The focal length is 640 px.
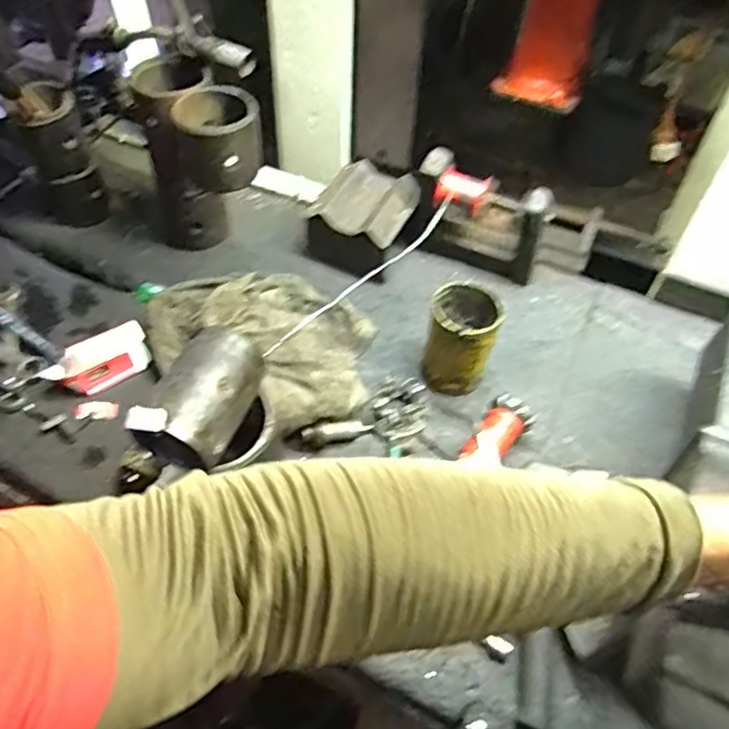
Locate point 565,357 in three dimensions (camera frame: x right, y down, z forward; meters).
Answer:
(0.254, -0.009, 0.803)

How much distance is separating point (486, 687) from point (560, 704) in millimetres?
62

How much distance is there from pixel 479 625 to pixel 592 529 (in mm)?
62

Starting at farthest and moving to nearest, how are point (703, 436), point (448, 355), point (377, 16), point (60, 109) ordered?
1. point (377, 16)
2. point (60, 109)
3. point (448, 355)
4. point (703, 436)

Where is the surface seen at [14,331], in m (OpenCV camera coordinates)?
(-0.438, -0.041, 0.795)

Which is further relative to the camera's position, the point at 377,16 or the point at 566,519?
the point at 377,16

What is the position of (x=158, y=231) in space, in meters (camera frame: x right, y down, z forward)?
(-0.286, -0.184, 0.882)

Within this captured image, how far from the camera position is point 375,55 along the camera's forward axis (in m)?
1.266

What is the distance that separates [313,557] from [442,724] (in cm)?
40.2

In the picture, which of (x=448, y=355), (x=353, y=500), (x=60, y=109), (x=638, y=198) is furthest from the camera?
(x=638, y=198)

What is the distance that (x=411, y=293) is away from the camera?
2.694 feet

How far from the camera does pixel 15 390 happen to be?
740mm

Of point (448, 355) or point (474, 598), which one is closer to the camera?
point (474, 598)

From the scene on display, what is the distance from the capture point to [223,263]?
2.958 feet

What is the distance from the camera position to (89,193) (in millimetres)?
893

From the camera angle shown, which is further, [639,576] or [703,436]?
[703,436]

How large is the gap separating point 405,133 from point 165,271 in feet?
2.273

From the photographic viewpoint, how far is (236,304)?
714mm

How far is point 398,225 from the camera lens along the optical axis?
2.708 ft

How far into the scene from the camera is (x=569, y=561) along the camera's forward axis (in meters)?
0.262

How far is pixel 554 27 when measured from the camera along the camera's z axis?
2.995 feet

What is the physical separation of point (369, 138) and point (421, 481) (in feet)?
4.011

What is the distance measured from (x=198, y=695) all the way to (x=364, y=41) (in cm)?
127.2
